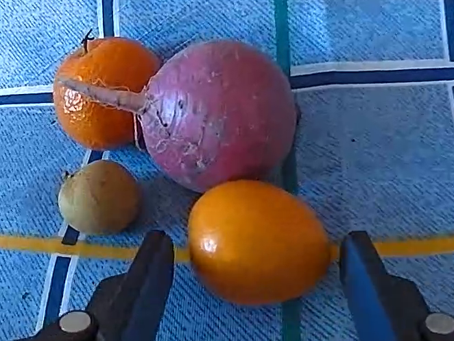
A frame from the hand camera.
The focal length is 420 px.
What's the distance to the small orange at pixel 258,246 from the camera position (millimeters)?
104 mm

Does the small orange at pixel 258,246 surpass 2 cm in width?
yes

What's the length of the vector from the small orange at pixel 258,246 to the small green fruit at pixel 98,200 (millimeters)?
57 mm

